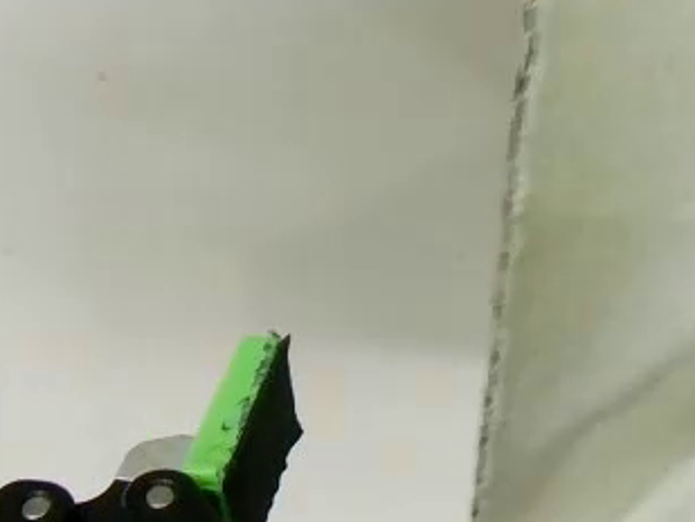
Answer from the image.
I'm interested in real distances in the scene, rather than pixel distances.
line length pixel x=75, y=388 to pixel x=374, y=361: 15 centimetres
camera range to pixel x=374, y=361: 33 centimetres
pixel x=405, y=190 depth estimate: 29 centimetres
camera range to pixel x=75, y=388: 37 centimetres
